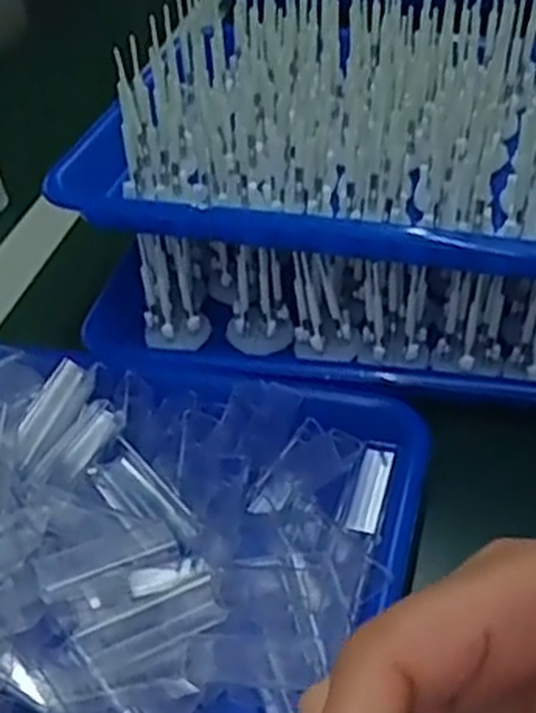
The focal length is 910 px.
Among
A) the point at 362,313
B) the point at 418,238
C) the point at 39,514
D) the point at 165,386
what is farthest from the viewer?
the point at 362,313

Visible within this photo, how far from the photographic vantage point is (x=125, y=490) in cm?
40.1

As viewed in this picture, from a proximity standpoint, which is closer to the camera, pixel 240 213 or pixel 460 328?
pixel 240 213

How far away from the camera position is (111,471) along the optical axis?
40.4 cm

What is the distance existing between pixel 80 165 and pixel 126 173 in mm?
25

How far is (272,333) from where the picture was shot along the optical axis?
0.524 m

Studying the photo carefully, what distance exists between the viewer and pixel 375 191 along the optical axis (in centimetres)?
47.3

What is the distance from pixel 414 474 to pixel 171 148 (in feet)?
0.772

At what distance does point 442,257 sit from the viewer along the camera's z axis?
438 mm

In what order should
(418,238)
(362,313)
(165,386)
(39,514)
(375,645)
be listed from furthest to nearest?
1. (362,313)
2. (165,386)
3. (418,238)
4. (39,514)
5. (375,645)

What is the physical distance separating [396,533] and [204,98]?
279 mm

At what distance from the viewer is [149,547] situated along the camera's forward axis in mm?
380

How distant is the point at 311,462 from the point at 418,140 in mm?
200

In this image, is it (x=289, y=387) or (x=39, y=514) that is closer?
(x=39, y=514)

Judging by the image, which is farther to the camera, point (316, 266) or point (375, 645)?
point (316, 266)

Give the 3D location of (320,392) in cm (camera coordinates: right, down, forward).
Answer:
(2.7, 1.8, 46.7)

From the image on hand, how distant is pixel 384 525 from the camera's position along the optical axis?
1.300 feet

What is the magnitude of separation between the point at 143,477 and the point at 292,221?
14.2 cm

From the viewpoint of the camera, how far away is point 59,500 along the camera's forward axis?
0.393 metres

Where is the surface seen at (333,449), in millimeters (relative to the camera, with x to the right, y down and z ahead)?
(31, 44, 430)

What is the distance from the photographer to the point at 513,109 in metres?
0.551

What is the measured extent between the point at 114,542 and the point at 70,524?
0.074ft

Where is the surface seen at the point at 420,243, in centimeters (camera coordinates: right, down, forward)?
(7.0, -5.2, 43.2)
